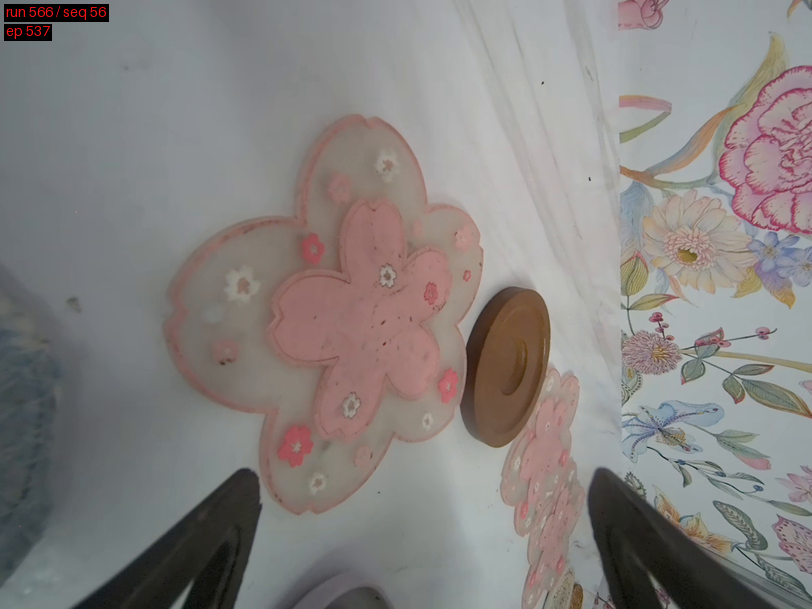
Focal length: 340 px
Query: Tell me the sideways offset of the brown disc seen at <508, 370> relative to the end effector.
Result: Best guess: 2.5 inches right.
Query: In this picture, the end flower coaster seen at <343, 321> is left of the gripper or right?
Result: That's left.
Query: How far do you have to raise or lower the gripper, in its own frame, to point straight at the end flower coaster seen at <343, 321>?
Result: About 0.6 inches up.
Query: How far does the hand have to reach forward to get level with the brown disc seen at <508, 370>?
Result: Approx. 5.4 inches.
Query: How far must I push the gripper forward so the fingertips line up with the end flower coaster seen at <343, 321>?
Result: Something like 2.5 inches.
